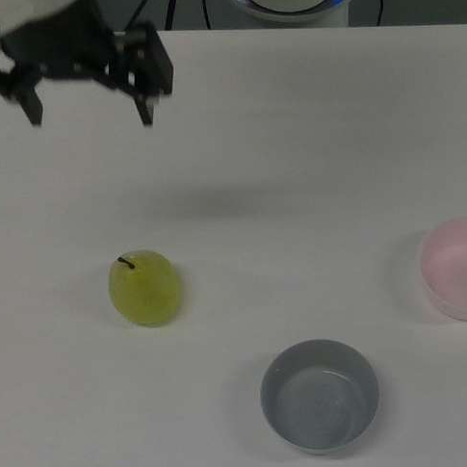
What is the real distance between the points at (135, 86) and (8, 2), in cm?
14.8
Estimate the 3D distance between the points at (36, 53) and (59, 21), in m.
0.03
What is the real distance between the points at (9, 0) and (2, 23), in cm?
1.9
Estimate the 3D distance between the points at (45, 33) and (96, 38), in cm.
4.7
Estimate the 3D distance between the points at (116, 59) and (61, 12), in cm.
10.3
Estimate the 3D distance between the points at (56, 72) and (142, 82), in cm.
6.5
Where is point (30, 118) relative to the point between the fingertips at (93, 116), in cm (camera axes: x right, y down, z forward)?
-4.7, 0.6, -1.8
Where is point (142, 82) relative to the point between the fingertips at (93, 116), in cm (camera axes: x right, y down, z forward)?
5.3, -1.5, -4.6
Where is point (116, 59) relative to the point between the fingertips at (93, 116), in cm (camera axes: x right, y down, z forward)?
3.5, -3.1, -5.5
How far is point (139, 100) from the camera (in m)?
0.70
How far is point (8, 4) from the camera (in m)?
0.54
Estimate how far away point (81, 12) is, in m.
0.59
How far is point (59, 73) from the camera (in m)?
0.66
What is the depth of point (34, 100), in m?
0.71
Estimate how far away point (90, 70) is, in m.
0.65
